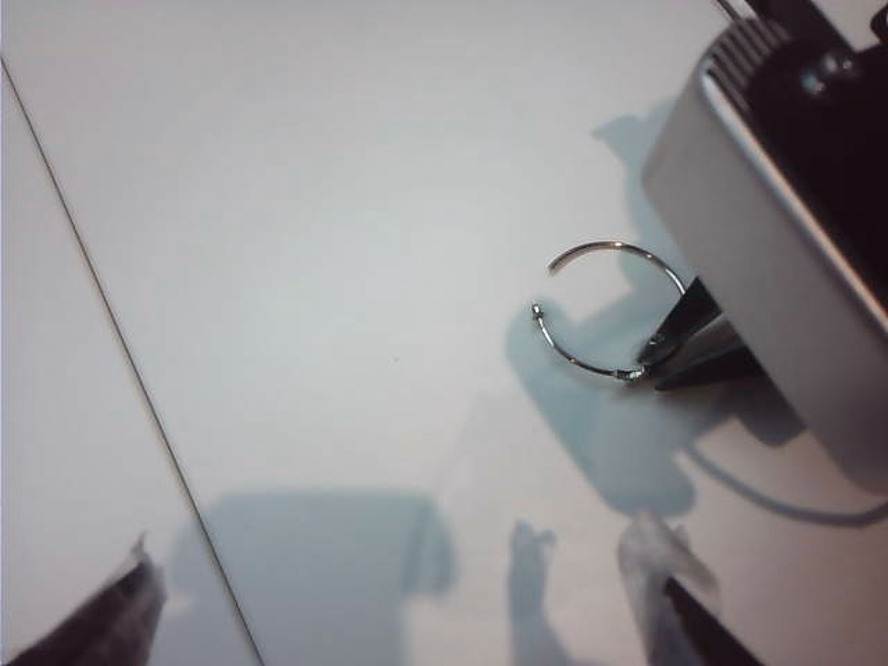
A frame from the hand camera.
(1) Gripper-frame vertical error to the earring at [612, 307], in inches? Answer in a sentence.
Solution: The up/down move of the end effector in its own frame that lines it up with the earring at [612, 307] is 0.8 in down.
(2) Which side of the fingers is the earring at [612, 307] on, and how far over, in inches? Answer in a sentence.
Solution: The left-right offset of the earring at [612, 307] with respect to the end effector is 2.5 in to the right.
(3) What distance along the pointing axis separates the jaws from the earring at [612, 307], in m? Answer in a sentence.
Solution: The earring at [612, 307] lies ahead of the gripper tips, along the gripper axis, by 0.138 m.
